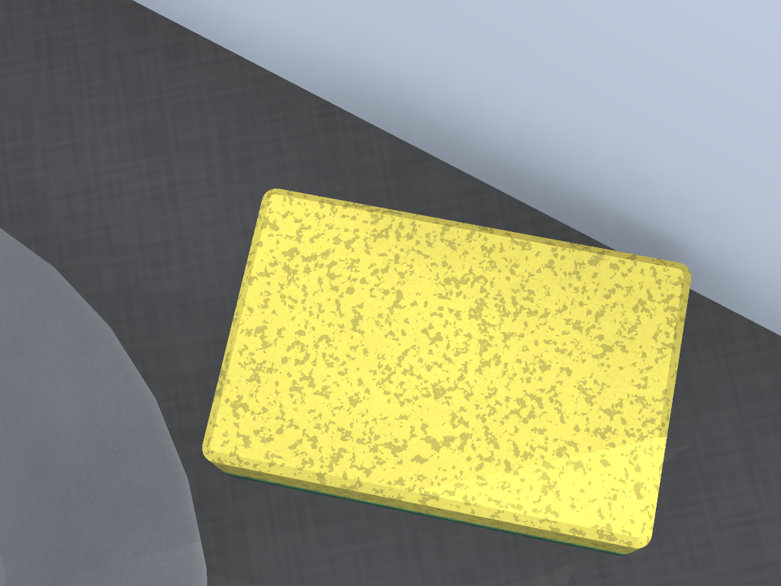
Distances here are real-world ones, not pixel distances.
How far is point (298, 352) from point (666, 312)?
0.08m

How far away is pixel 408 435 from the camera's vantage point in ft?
0.87

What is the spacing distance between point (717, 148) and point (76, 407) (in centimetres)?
14.6

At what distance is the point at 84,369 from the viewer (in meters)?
0.28

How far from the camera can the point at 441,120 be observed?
287 millimetres

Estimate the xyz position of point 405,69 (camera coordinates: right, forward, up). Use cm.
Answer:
(0.3, 27.2, 4.7)

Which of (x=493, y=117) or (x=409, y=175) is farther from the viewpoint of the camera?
(x=409, y=175)

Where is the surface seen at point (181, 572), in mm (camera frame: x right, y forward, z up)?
(-43, 269, -58)

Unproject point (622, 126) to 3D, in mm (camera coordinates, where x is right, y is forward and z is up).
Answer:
(43, 241, 31)

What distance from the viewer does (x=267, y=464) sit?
0.27 meters

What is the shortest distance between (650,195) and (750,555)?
0.08m

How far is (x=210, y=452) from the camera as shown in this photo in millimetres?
268

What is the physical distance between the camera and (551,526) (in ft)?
0.86

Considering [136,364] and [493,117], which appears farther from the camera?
[136,364]

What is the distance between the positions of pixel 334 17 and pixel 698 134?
3.21 inches

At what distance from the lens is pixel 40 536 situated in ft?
0.93

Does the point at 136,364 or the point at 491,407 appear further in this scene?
the point at 136,364

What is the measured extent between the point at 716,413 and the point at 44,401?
0.493 ft

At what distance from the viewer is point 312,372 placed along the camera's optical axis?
271 millimetres

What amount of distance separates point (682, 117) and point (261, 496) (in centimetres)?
12.9

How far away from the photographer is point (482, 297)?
0.897ft
